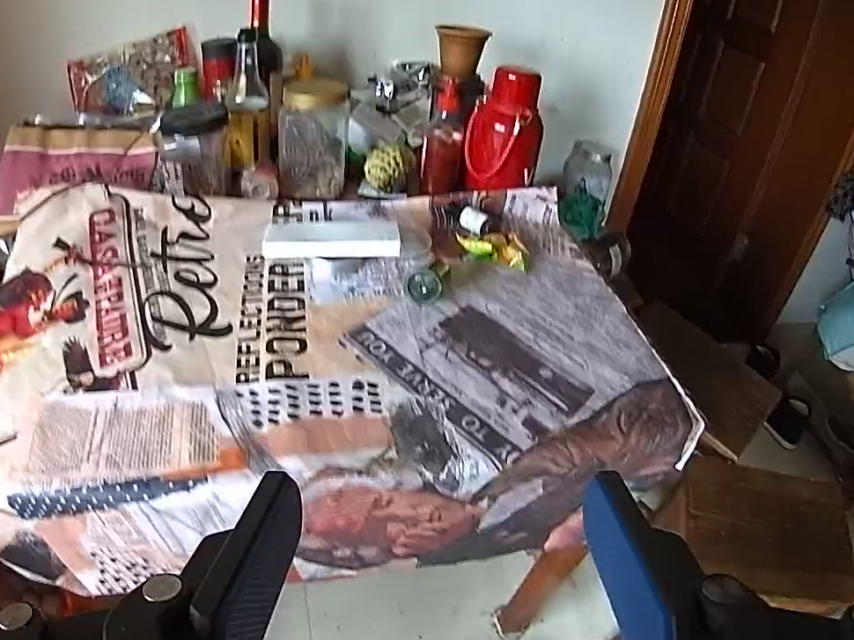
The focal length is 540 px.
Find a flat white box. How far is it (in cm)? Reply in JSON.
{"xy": [332, 236], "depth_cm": 59.3}
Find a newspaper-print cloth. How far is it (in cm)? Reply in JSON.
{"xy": [301, 384], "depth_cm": 47.4}
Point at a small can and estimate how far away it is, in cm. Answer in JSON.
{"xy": [425, 286], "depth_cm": 54.7}
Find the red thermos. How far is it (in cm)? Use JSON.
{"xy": [501, 143], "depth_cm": 69.1}
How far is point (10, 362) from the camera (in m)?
0.435
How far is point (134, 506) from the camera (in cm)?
37.1
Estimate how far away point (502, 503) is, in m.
0.482
